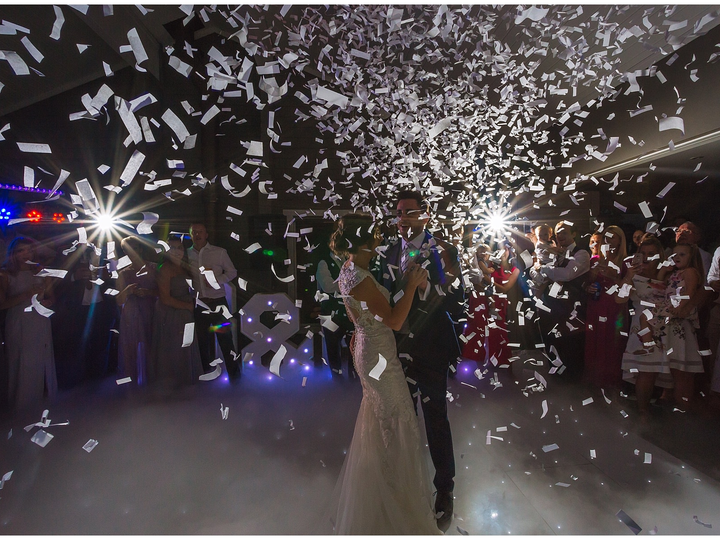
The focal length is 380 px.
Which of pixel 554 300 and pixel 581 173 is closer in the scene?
pixel 554 300

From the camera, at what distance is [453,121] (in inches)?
158

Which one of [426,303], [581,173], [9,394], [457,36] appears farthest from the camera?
[581,173]

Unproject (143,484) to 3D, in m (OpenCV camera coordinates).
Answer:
(-1.26, 1.24, 2.24)

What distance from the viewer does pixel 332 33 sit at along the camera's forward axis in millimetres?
2147

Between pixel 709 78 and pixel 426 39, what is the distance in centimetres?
226

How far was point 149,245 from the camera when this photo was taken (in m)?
3.83

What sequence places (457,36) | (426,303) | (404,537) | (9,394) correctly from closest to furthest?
(404,537) < (426,303) < (457,36) < (9,394)

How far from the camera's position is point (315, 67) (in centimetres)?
403

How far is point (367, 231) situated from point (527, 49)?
2095 mm

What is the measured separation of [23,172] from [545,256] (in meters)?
5.91

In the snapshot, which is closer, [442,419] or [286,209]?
[442,419]

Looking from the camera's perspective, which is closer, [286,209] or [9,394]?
[9,394]

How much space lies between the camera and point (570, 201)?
5510 mm

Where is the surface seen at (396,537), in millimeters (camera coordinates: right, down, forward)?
(154, 1136, 1625)

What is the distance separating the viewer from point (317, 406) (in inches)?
130

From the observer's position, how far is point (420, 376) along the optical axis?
6.52 feet

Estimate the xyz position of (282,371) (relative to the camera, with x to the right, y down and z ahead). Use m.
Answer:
(-0.85, 1.11, 4.20)

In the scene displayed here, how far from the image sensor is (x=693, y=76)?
9.94 feet

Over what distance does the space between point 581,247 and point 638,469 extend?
2.28 metres

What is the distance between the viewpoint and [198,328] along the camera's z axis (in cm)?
382

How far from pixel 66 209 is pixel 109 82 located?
1.78 metres

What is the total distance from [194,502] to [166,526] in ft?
0.58
